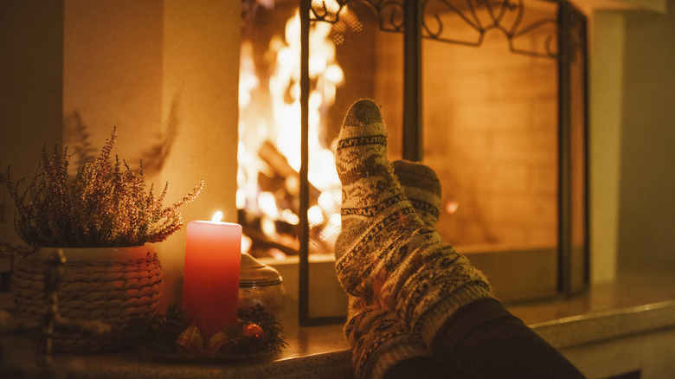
As for the woven wicker basket and the glass jar, the farther away is the glass jar.
The distance from the camera to the patterned wool sock seen at (394,237) is 112 centimetres.
The estimated distance from the red pillar candle seen at (211,274) to the patterned wool sock seen at (394,237) is 23 centimetres.
The z-distance from the camera to the glass jar lid is 123 centimetres.
The distance separating the woven wicker basket seen at (90,292) and the glass jar seen at (260,285) is roughly 25 centimetres.
